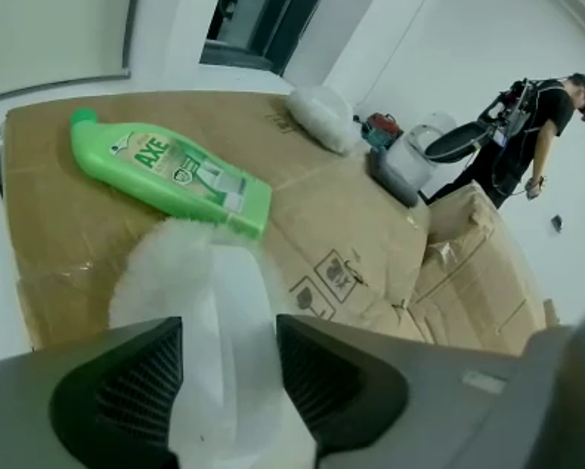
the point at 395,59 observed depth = 1.49 m
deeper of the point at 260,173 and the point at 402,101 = the point at 402,101
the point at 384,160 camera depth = 0.52 m
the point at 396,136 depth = 2.01 m
